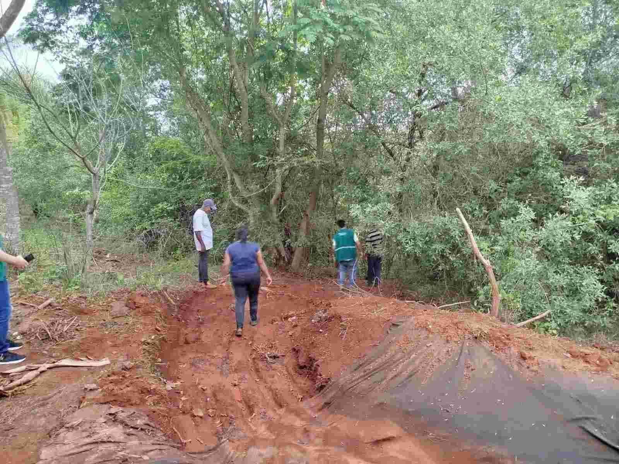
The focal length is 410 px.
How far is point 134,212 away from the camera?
472 inches

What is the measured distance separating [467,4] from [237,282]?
693 centimetres

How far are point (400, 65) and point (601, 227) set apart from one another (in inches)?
182

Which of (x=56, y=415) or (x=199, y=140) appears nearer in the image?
(x=56, y=415)

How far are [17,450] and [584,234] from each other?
27.8 ft

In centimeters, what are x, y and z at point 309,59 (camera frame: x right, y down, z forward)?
(0, -359, 848)

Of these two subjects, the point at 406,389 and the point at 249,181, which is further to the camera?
the point at 249,181

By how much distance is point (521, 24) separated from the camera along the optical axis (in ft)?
26.2

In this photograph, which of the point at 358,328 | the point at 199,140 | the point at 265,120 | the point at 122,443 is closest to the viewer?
the point at 122,443

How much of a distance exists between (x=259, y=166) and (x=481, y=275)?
5.19 metres

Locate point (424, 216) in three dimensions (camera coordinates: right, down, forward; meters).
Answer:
(2.23, -0.30, 7.91)

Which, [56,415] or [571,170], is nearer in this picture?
[56,415]

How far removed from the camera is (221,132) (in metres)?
10.0

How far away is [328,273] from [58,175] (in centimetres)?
964

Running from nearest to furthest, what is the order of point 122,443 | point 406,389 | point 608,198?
point 122,443
point 406,389
point 608,198

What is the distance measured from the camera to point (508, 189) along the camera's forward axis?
7.73 metres

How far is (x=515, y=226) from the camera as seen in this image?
22.9ft

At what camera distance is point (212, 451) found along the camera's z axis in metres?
3.85

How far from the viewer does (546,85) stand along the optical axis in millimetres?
7406

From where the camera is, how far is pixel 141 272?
28.8ft

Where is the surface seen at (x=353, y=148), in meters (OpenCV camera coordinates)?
(1.03, -1.93, 9.43)

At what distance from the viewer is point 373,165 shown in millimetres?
9125

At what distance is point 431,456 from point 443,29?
270 inches
